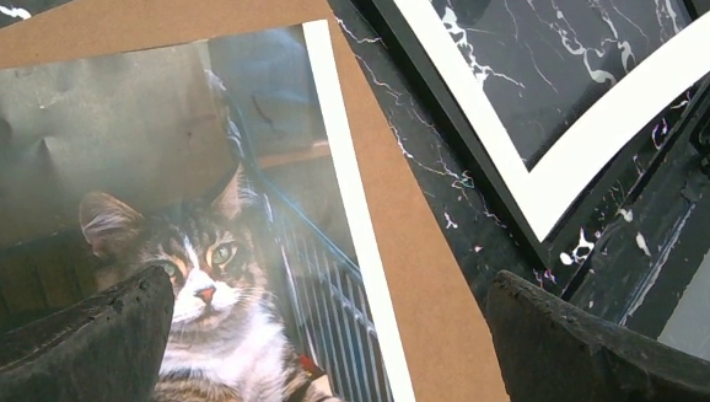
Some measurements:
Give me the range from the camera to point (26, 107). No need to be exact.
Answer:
about 11 inches
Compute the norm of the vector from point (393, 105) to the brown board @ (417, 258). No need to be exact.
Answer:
about 4 inches
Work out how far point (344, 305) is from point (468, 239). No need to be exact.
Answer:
about 5 inches
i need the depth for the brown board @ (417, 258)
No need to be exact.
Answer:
about 15 inches
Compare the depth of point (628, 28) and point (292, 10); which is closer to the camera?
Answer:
point (292, 10)
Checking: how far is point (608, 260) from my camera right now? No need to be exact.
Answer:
about 20 inches
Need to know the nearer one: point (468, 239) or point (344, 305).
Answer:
point (344, 305)
